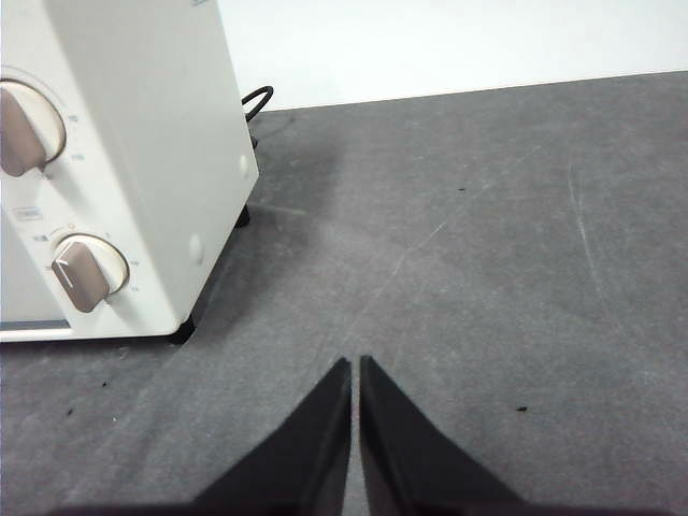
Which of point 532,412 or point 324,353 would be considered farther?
point 324,353

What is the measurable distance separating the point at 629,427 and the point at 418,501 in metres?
0.210

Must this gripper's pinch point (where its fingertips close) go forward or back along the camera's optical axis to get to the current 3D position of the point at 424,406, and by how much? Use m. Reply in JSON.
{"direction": "forward", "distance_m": 0.129}

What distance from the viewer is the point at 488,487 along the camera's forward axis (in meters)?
0.069

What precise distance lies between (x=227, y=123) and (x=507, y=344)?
0.834 ft

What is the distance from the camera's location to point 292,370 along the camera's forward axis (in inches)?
11.16

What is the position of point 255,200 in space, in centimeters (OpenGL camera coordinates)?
(-9.5, 5.5, -47.2)

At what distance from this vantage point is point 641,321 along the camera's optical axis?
28.5 cm

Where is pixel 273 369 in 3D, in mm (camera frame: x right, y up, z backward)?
(-46, -66, -285)

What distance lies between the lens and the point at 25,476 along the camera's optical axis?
0.242m

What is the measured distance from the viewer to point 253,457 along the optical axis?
0.252ft

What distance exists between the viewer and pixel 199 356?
30.1 centimetres

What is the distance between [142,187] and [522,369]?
0.220 meters

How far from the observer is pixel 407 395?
0.850 feet

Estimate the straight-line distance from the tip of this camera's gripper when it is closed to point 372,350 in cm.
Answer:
16.8

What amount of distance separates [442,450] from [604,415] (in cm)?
19.7

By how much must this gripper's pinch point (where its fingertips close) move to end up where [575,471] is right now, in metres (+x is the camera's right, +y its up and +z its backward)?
(0.097, -0.065, -0.092)

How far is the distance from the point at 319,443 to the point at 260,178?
0.456 m

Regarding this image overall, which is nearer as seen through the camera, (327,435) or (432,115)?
(327,435)

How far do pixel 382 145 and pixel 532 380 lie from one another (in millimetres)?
358

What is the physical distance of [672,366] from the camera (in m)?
0.256

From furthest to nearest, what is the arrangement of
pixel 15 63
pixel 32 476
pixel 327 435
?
pixel 32 476
pixel 15 63
pixel 327 435

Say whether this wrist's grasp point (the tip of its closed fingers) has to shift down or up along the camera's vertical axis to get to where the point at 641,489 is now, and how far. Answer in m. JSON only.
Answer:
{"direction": "down", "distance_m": 0.069}

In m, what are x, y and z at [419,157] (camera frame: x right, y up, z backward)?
(0.072, 0.106, -0.517)

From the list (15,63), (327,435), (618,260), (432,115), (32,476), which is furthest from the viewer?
(432,115)

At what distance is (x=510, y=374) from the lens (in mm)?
263
